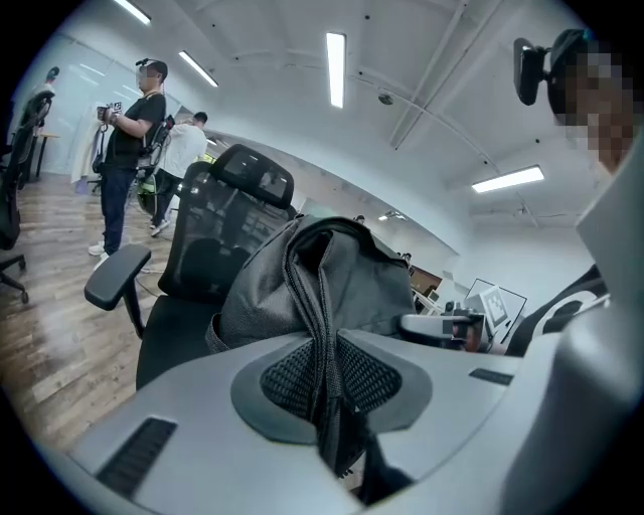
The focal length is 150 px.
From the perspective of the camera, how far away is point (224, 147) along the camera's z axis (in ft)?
15.217

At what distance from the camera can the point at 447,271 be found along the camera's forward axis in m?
3.345

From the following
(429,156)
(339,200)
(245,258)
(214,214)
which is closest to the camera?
(214,214)

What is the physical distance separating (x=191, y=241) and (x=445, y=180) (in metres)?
4.477

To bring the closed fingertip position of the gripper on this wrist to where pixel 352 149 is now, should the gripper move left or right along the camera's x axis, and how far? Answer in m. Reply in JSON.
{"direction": "right", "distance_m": 0.632}

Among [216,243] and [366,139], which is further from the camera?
[366,139]

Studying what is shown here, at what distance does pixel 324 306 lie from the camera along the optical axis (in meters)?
0.110

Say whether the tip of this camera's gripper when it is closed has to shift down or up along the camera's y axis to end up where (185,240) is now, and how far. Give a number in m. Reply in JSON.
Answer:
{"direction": "up", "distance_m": 0.115}

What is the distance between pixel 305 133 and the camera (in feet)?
9.665

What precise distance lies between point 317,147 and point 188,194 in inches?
135.39

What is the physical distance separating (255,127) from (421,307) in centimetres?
626.5

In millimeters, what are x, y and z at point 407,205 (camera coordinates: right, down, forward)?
(1887, -1159, 3114)

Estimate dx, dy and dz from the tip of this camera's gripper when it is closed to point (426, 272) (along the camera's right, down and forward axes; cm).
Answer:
(311.8, 42.4, 402.6)

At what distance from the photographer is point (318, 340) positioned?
100mm

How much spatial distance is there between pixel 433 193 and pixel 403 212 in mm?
921

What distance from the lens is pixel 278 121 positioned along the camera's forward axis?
2.901 metres

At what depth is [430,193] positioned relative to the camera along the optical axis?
2.978m

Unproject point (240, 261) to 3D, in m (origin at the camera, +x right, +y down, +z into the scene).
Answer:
(-0.388, 0.021, 0.659)

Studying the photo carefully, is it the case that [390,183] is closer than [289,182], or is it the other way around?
[289,182]

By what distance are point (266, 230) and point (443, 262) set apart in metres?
4.637

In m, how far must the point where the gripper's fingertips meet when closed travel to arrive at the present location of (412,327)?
0.132

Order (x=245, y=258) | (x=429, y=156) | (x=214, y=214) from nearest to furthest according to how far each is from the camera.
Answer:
1. (x=214, y=214)
2. (x=245, y=258)
3. (x=429, y=156)

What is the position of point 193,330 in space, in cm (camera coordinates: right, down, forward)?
(-50.7, 28.8, 45.0)

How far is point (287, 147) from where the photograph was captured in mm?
3078

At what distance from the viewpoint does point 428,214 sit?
10.148 ft

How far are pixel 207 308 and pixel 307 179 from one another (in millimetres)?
5734
